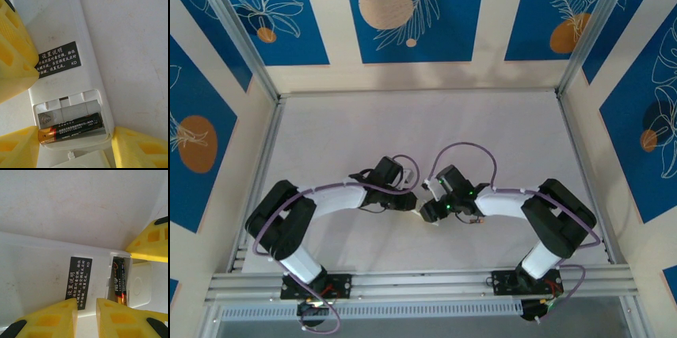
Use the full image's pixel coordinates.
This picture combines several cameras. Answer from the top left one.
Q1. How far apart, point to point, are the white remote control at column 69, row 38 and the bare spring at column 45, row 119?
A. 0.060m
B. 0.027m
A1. A.

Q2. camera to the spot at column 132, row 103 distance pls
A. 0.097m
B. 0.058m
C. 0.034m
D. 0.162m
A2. A.

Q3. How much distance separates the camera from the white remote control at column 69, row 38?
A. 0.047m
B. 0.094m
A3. B.

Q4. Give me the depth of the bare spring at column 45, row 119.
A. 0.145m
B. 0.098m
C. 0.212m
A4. B.

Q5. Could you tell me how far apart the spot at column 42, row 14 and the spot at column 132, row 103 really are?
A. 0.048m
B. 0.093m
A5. B.

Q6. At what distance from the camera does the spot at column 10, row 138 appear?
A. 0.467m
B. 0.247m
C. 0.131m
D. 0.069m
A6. D.

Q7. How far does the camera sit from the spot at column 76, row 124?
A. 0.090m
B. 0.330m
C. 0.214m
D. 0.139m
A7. A.

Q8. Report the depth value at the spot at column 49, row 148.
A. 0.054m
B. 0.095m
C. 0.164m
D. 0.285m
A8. B.

